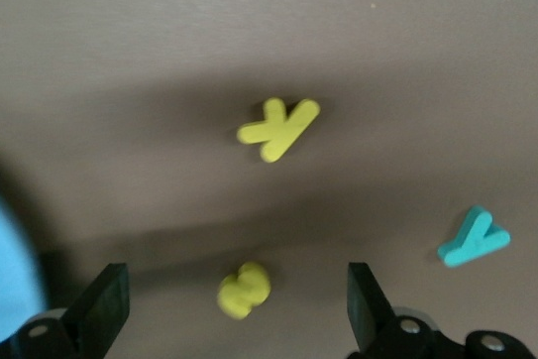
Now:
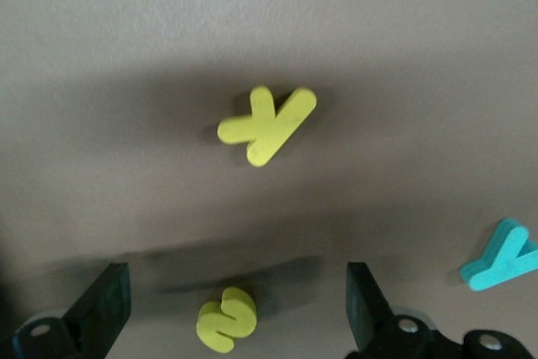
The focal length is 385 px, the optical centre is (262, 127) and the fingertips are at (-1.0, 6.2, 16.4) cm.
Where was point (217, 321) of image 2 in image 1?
[235, 291]
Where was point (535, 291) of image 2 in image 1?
[499, 266]
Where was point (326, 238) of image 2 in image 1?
[328, 222]
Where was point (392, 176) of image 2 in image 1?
[382, 170]
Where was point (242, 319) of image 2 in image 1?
[256, 290]
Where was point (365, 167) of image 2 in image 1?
[359, 162]
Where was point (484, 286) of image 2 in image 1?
[457, 262]
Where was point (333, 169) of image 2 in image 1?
[332, 164]
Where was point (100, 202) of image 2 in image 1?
[143, 191]
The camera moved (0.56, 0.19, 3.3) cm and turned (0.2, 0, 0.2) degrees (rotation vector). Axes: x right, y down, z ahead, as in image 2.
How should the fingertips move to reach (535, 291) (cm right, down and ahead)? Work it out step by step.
In image 1: (499, 266)
Lens distortion: small
Corrected for the turn = (499, 266) rotated by (-0.2, 0, -0.2) degrees = (500, 267)
Disparity in x = 500 − 535 = -35 px
Pixels from centre = 500 − 262 = 238 px
Depth = (focal length × move right − pixels from centre × move ahead) / disparity = (385 × 0.56 − 238 × 3.3) / (-35) = (215.6 − 785.4) / (-35) = -569.8 / (-35) = 16.3 cm
Right of the camera ≈ 11.7 cm
Down from the camera ≈ 7.0 cm
From the fingertips = (right, down, depth) − fingertips = (11.7, 7.0, 16.3) − (-1.0, 6.2, 16.4) = (12.7, 0.8, -0.1) cm
Would the fingertips close on that exact spot? no
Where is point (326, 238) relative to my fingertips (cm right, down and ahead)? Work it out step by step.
In image 1: (328, 222)
Lens distortion: small
Corrected for the turn = (328, 222) rotated by (-0.2, 0, -0.2) degrees = (328, 223)
Disparity in y = 223 − 238 = -15 px
Pixels from centre = 223 − 127 = 96 px
Depth = (focal length × move down − pixels from centre × move ahead) / disparity = (385 × 0.19 − 96 × 3.3) / (-15) = (73.15 − 316.8) / (-15) = -243.65 / (-15) = 16.2 cm
Right of the camera = (x − centre x) × depth / focal length = (326 − 262) × 16.2 / 385 = 2.7 cm
Down from the camera = (y − centre y) × depth / focal length = (238 − 127) × 16.2 / 385 = 4.7 cm
From the fingertips = (right, down, depth) − fingertips = (2.7, 4.7, 16.2) − (-1.0, 6.2, 16.4) = (3.7, -1.5, -0.2) cm
Would the fingertips close on that exact spot? maybe
